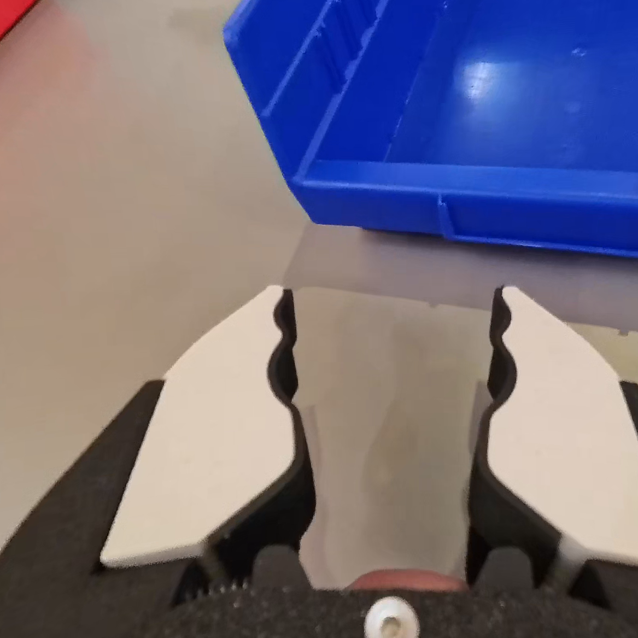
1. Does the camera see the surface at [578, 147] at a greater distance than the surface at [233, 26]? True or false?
true
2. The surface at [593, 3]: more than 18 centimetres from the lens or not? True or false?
true
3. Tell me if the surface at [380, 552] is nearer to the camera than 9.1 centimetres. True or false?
false
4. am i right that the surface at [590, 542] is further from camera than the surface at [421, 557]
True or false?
false
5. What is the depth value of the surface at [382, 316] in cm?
The picture puts the surface at [382, 316] at a depth of 19.7 centimetres.
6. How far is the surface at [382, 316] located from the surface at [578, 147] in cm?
Taking depth into account, the surface at [382, 316] and the surface at [578, 147] are 12.8 centimetres apart.
